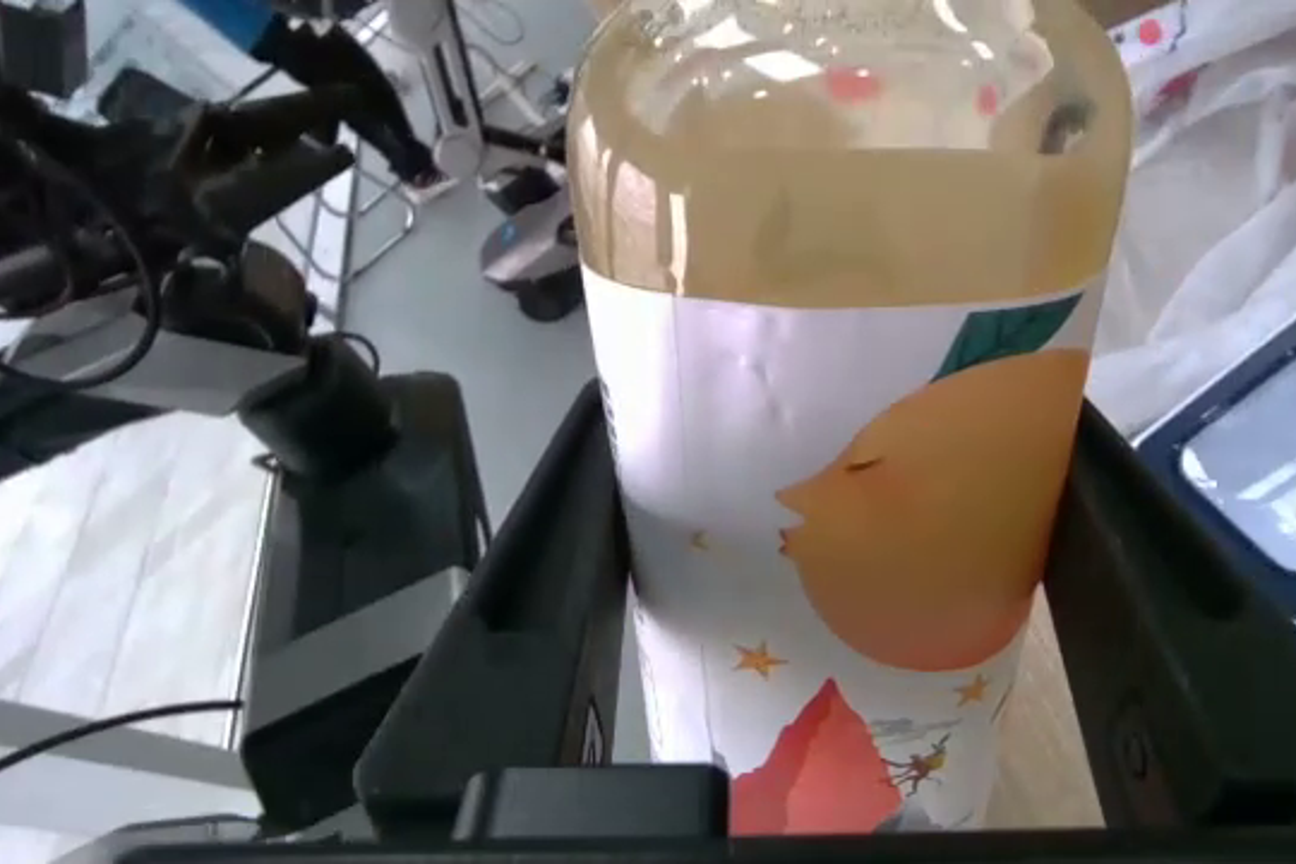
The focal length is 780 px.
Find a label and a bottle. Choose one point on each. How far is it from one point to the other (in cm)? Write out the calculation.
Label: pixel (843, 440), depth ≈ 7.7 cm
Bottle: pixel (848, 157), depth ≈ 6.7 cm
Difference across the image ≈ 2.5 cm
Depth difference = 7.7 − 6.7 = 1.0 cm
Straight-line distance = √(difference across the image² + depth difference²) = √(2.5² + 1.0²) = 2.7 cm
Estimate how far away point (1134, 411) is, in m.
0.322
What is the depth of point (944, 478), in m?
0.081
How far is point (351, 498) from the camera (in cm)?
53.7
